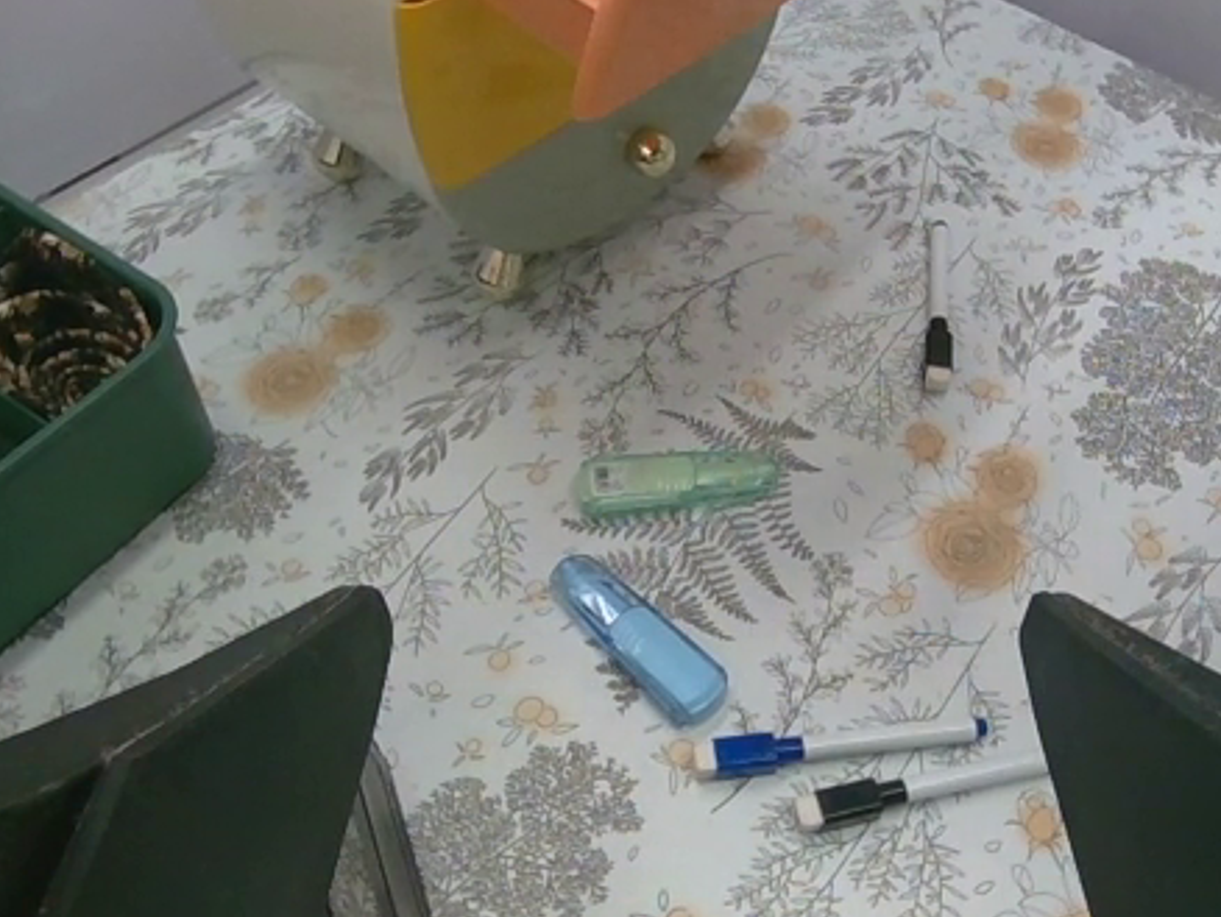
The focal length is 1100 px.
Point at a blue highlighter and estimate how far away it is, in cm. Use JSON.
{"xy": [664, 661], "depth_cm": 41.3}
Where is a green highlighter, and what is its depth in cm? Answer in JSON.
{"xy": [684, 480], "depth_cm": 46.2}
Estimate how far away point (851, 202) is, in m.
0.585
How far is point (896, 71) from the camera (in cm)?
65.4
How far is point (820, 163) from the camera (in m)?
0.602
